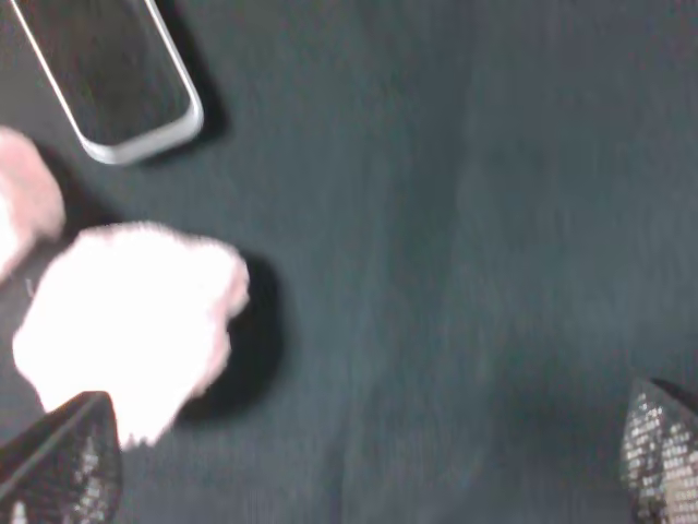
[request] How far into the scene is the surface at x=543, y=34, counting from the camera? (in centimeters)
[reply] 36.8 cm
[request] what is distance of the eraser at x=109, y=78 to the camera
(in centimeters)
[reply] 33.2 cm
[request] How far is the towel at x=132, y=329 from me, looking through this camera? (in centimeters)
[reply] 28.5 cm
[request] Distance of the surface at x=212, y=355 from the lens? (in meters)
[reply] 0.302 m
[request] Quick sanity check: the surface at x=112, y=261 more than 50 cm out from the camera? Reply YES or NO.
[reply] NO
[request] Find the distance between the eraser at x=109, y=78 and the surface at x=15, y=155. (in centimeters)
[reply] 5.9 cm
